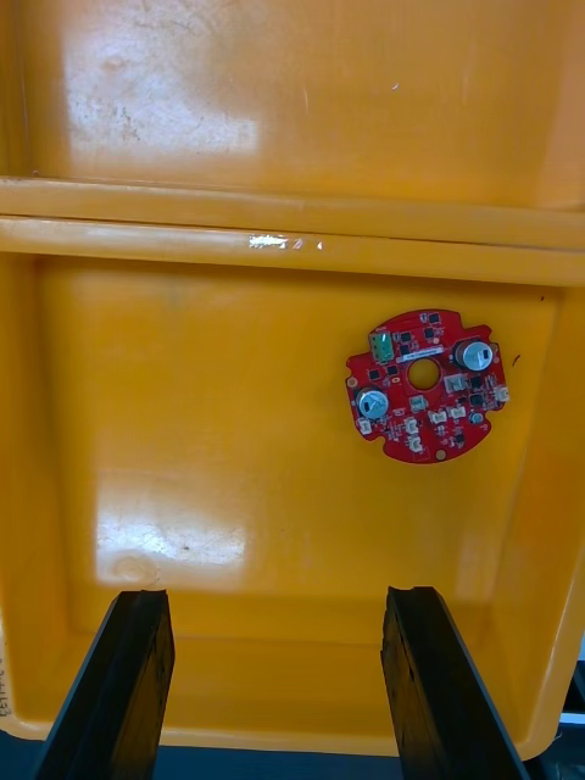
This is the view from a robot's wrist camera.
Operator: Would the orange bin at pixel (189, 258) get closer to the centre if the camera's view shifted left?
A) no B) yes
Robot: B)
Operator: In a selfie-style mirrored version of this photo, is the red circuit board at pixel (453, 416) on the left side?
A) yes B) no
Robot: A)
